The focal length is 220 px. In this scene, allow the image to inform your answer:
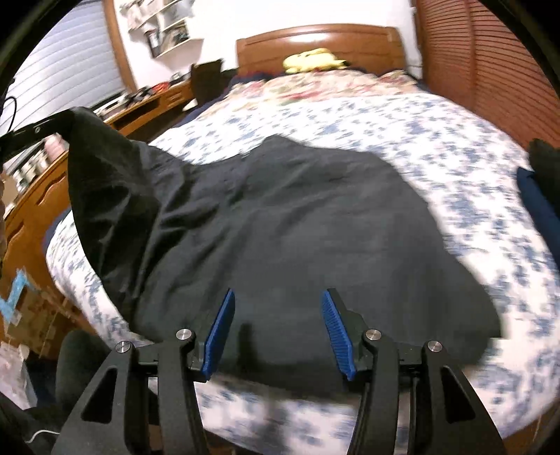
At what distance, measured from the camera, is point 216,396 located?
150mm

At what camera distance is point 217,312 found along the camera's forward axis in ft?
0.308

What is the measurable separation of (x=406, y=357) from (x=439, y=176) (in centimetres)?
36.0

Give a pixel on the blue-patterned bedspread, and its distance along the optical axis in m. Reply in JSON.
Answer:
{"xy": [437, 147], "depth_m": 0.341}

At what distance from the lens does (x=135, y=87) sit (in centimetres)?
130.3

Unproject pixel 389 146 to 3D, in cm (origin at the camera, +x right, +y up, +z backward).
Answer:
(24.1, 19.3, -38.8)

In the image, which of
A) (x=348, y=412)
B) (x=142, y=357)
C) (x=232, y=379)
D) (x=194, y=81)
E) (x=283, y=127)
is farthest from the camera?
(x=194, y=81)

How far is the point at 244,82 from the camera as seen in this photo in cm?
143.8

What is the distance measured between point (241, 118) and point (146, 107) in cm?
106.1

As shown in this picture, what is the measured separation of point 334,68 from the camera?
1167mm

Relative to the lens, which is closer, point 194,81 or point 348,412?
point 348,412

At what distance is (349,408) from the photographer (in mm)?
125

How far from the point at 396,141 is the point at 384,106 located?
11.57 inches

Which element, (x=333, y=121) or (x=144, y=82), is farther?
(x=144, y=82)

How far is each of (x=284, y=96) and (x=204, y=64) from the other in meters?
0.633

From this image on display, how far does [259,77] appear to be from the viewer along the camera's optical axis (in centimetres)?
141.3

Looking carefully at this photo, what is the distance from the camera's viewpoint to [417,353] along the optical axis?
0.207ft

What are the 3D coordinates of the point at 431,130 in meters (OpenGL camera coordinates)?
(0.384, 0.264, -0.388)
